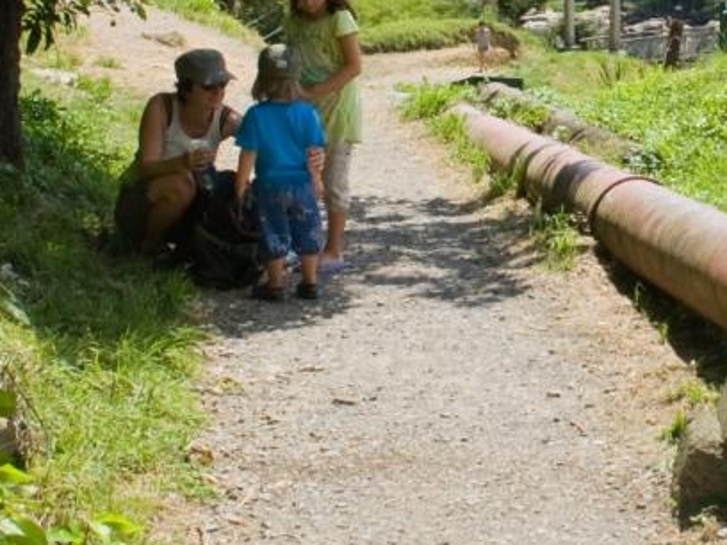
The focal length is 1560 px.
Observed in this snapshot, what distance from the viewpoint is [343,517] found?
5.30 m

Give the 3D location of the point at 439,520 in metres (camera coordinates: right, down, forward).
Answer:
(0.26, 0.83, 5.27)

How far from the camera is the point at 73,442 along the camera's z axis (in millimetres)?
5319

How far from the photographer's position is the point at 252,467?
5.71 metres

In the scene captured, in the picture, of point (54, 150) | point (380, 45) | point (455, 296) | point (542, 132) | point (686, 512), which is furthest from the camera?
point (380, 45)

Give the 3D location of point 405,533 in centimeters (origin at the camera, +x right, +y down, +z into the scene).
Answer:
(14, 85, 518)

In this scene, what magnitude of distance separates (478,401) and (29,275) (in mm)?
2194

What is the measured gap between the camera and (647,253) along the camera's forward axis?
23.9 ft

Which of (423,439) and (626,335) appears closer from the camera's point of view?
(423,439)

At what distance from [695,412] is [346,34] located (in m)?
3.07

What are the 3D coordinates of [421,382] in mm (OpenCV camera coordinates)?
(249, 466, 6696)

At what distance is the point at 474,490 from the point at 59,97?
8.85 meters

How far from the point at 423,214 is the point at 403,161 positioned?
8.60 feet

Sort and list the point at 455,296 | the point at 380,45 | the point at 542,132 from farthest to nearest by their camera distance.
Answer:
the point at 380,45
the point at 542,132
the point at 455,296

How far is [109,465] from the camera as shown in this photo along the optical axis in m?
5.27

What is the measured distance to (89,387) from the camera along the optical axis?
5.93m

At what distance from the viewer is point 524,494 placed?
5.49 meters

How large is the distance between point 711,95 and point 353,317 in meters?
5.88

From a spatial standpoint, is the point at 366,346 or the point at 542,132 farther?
the point at 542,132

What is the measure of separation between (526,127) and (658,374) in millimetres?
6409

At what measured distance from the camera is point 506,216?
10163 millimetres

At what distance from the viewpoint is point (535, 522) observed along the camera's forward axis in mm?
5257

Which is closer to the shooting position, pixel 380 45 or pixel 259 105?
pixel 259 105
